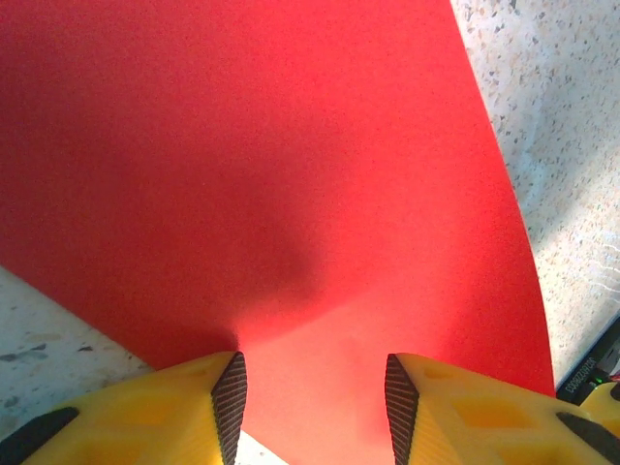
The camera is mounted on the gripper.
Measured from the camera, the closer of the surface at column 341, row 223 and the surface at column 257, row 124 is the surface at column 257, row 124.
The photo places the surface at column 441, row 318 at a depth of 13.4 centimetres.
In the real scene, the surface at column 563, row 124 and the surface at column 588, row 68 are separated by 2.4 centimetres, point to point.
